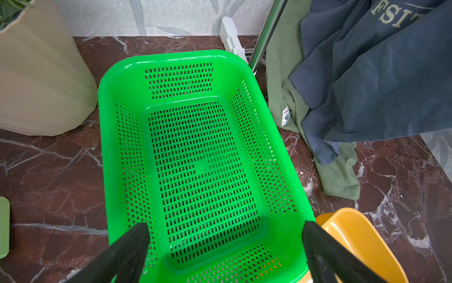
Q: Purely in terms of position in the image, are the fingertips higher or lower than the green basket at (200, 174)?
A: lower
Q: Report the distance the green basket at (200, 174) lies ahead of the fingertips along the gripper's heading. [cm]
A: 19
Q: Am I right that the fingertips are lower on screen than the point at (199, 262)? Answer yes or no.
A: no
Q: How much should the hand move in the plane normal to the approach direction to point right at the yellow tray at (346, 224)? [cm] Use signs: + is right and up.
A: 24, -20
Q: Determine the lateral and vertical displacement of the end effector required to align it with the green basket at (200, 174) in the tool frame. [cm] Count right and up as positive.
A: -5, -11
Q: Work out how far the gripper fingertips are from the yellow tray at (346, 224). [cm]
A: 35
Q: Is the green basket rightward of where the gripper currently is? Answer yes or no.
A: no
